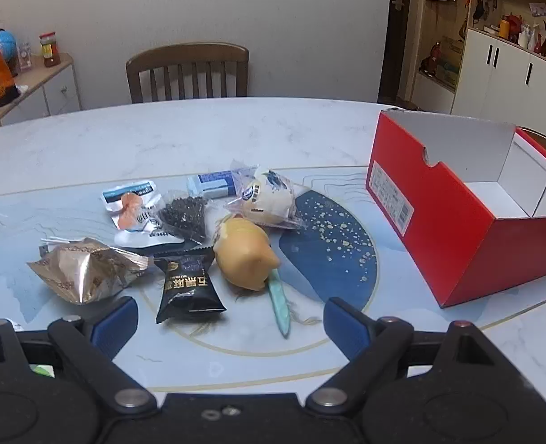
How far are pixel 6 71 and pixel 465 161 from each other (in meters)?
0.970

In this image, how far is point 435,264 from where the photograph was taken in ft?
0.947

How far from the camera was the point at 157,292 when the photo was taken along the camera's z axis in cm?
27.1

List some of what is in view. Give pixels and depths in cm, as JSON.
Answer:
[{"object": "wrapped bun", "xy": [268, 197], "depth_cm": 32.3}, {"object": "silver foil bag", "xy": [85, 275], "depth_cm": 21.9}, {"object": "chair", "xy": [189, 54], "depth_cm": 104.7}, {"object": "teal stick", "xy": [277, 305], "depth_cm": 26.2}, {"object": "red open box", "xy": [459, 226], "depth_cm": 25.3}, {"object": "black snack packet", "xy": [188, 289], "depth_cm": 24.3}]

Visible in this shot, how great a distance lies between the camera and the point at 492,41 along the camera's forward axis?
1681mm

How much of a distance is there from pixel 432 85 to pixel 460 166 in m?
2.577

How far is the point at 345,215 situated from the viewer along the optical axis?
37.8 centimetres

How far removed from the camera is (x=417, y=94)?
2.745 metres

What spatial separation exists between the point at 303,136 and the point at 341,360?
384mm

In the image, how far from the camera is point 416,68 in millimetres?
2641

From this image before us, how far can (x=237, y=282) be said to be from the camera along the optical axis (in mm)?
264

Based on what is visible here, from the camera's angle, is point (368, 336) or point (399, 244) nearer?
point (368, 336)

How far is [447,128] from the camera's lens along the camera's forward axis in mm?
393

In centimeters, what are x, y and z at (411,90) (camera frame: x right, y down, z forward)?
(133.4, -122.9, 279.8)

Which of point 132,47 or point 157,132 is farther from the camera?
point 132,47

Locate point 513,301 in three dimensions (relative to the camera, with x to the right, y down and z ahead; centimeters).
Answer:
(26.3, 8.3, 28.4)

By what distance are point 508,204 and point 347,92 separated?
104.1 centimetres

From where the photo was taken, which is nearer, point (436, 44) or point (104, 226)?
point (104, 226)
